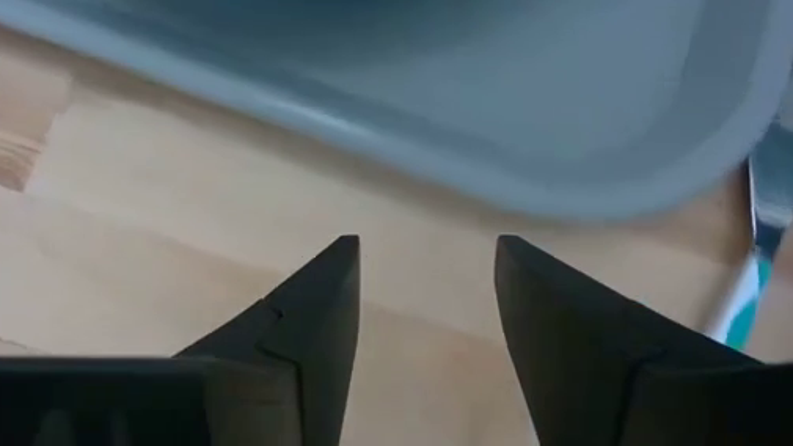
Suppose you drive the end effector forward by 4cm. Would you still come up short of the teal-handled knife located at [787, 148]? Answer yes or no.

Yes.

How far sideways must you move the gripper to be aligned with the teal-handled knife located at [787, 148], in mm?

117mm right.

